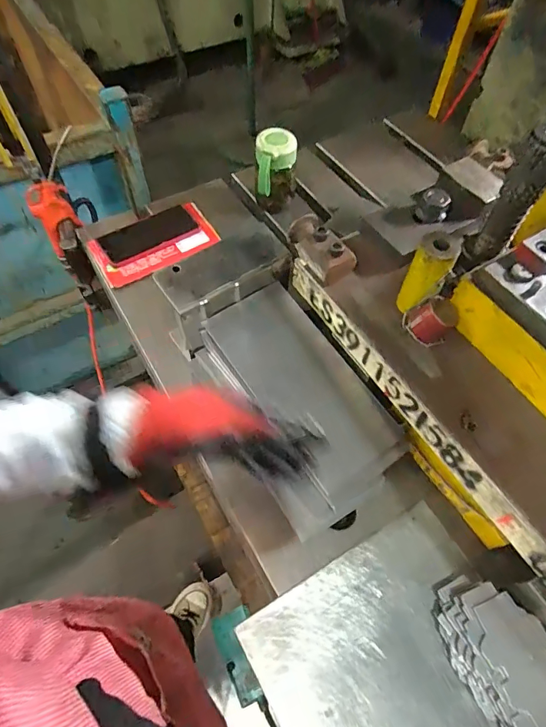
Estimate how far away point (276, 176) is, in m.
0.697
